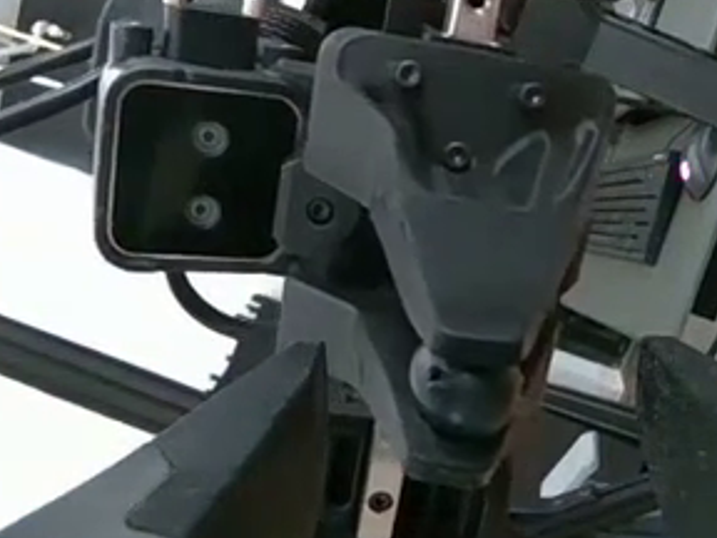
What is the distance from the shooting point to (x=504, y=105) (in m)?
0.142

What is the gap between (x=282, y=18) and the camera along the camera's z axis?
0.616ft

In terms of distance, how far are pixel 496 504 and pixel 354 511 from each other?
3.2cm

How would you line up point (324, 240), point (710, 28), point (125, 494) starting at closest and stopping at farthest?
point (125, 494) < point (324, 240) < point (710, 28)

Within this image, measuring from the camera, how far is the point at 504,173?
0.456ft

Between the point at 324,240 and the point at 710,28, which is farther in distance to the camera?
the point at 710,28

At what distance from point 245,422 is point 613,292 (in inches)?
46.11

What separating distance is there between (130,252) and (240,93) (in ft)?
0.135

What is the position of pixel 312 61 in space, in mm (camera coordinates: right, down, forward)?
(-11, -50, 193)

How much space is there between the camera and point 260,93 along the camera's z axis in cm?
17.6

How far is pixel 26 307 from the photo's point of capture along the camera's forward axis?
356.2 cm

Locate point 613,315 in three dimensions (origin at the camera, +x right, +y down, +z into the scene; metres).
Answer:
(0.374, 0.067, 1.156)

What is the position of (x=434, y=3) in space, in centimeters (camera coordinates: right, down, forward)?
(1.7, -6.0, 17.7)

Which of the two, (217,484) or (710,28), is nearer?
(217,484)

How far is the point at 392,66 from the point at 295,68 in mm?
45

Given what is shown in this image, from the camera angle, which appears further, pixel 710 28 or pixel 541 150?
pixel 710 28

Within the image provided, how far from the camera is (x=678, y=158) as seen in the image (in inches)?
40.54

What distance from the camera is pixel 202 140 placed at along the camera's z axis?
0.569 ft

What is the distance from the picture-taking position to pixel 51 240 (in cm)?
362.2

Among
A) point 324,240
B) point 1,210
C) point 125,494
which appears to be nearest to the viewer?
point 125,494

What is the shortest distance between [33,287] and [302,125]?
12.059 ft

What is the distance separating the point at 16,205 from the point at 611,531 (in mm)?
3509

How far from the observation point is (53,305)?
11.696ft
